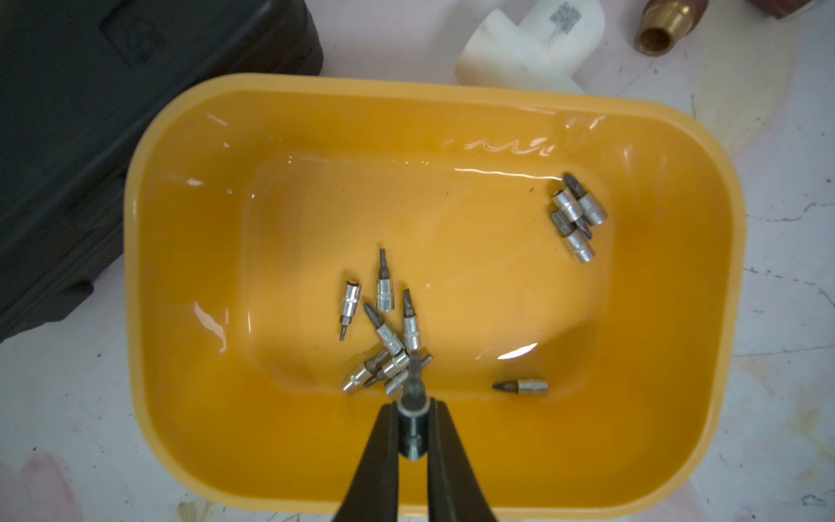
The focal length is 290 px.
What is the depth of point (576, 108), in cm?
11.1
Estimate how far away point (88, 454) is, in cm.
18.7
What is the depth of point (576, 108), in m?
0.111
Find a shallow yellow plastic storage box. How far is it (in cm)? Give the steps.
Position in the image: (452, 92)
Edge pixels: (125, 283), (736, 323)
Apparent span = √((736 − 125)² + (323 − 283)²) = 612 px
Actual span ≈ 24.4 cm
Depth = focal length × actual span / apparent span = 290 × 24.4 / 612 = 11.6 cm
